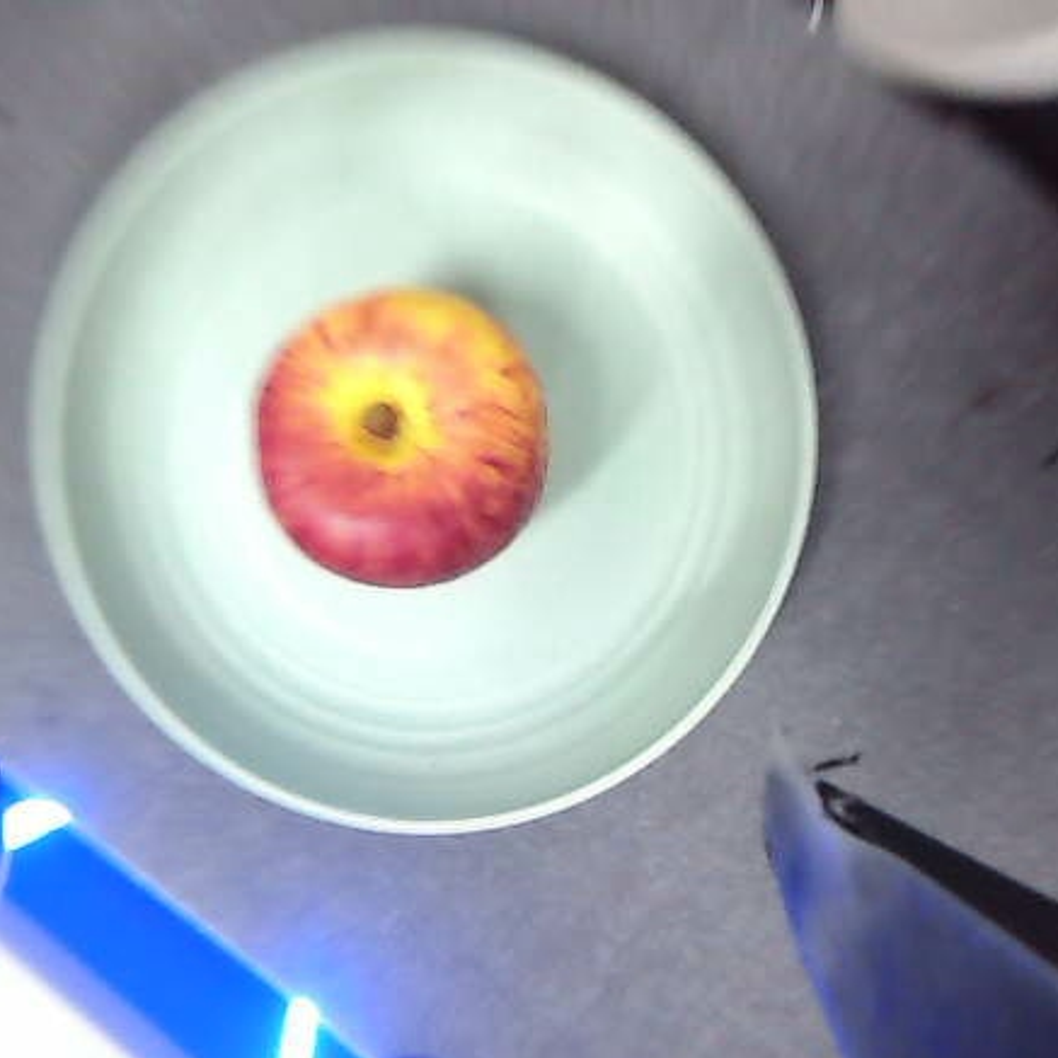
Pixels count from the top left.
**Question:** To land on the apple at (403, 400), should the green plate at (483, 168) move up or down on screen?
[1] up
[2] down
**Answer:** 2

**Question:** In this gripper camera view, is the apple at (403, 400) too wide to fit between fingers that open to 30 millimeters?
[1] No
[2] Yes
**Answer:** 2

